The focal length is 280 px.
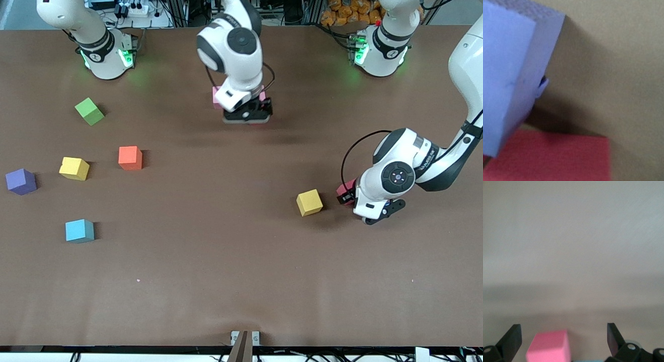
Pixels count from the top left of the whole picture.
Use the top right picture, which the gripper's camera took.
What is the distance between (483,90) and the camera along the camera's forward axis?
111mm

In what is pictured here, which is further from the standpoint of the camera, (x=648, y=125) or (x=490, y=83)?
(x=648, y=125)

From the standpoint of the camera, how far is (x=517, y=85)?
110 millimetres

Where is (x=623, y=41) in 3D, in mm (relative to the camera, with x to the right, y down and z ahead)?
(28, -27, 159)

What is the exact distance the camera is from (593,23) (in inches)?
6.23

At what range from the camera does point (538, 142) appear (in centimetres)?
16.2

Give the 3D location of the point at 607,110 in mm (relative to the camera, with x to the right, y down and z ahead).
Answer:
(20, 12, 172)

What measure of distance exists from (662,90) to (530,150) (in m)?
0.082

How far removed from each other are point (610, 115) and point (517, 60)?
0.274 ft

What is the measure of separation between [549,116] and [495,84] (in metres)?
0.071

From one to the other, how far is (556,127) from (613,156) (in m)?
0.040

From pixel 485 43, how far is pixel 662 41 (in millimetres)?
97

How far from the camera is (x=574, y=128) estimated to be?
0.177 m

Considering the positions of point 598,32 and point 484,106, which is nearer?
point 484,106

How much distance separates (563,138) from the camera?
0.560 ft

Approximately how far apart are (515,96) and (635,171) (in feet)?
0.338

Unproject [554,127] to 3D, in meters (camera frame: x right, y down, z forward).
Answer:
(-0.012, 0.023, 0.179)

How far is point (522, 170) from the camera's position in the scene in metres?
0.133

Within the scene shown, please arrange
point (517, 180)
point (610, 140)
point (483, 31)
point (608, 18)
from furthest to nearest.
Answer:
point (610, 140), point (608, 18), point (517, 180), point (483, 31)

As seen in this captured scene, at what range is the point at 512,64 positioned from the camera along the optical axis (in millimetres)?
106

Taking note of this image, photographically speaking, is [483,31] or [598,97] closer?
[483,31]

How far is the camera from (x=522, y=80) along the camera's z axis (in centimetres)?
11.4

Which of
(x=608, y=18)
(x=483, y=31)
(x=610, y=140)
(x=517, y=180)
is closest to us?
(x=483, y=31)
